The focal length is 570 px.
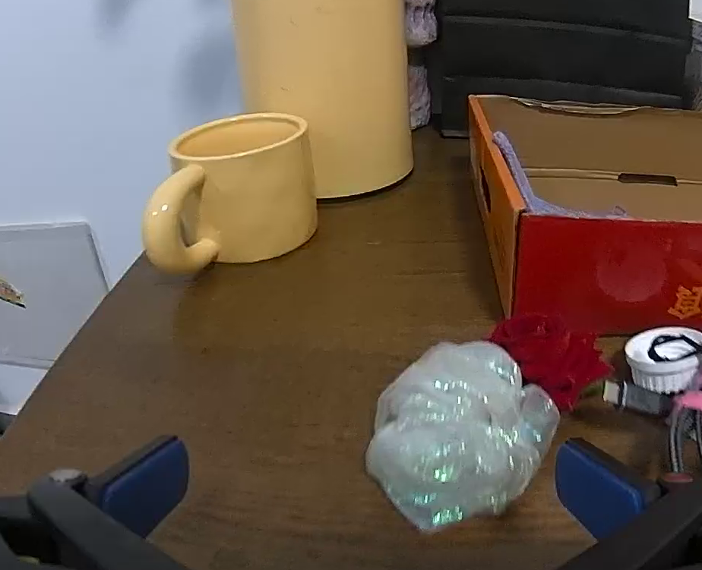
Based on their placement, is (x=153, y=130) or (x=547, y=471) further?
(x=153, y=130)

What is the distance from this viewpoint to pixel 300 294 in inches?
13.25

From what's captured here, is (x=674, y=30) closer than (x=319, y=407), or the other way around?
(x=319, y=407)

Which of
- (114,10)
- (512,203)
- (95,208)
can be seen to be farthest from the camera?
(95,208)

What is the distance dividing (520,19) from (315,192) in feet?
0.97

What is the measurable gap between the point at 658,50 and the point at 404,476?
1.676ft

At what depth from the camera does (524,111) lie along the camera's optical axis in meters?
0.43

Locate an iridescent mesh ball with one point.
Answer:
[460, 437]

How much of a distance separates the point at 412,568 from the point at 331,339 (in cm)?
14.2

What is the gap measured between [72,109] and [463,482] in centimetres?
79.7

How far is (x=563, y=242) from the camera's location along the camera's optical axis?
0.811 ft

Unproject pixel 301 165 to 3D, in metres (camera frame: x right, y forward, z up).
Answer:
(-0.032, 0.366, 0.079)

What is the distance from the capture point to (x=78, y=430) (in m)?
0.25

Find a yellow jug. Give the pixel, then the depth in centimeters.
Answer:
(324, 35), 38.0 centimeters

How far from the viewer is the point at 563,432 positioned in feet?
0.74

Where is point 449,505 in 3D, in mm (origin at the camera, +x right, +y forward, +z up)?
(34, 182, -76)

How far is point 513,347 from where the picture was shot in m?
0.23

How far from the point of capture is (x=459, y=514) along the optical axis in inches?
7.27

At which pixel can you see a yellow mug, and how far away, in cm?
(236,194), 34.5 cm

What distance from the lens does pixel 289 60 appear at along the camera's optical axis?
0.39 metres
